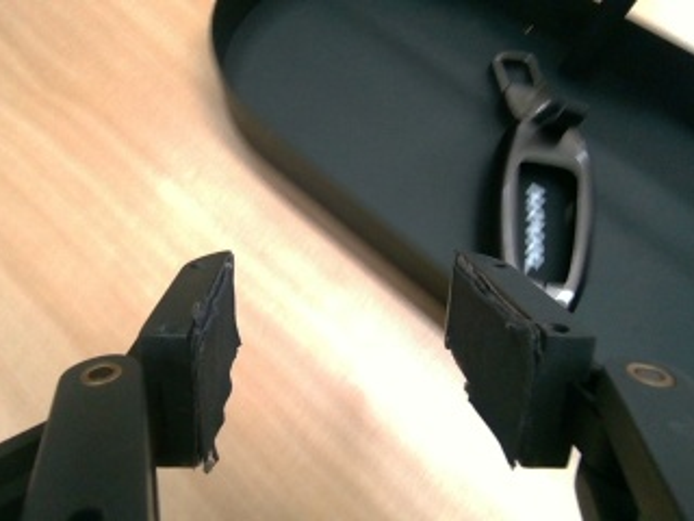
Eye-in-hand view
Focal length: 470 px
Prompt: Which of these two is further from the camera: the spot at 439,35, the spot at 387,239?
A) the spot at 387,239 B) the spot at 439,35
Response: B) the spot at 439,35

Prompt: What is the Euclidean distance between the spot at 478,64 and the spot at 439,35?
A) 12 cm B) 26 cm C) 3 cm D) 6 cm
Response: C) 3 cm

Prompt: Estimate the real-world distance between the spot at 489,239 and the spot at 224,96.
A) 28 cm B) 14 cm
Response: B) 14 cm

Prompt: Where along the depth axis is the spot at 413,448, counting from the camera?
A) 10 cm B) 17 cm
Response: B) 17 cm

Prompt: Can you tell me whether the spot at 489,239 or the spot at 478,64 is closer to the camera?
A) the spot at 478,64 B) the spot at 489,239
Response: B) the spot at 489,239

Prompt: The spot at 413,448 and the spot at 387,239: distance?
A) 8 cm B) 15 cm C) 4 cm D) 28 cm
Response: A) 8 cm

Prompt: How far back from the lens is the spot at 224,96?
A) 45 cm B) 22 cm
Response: B) 22 cm

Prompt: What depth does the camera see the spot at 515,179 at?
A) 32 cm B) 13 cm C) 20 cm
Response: C) 20 cm

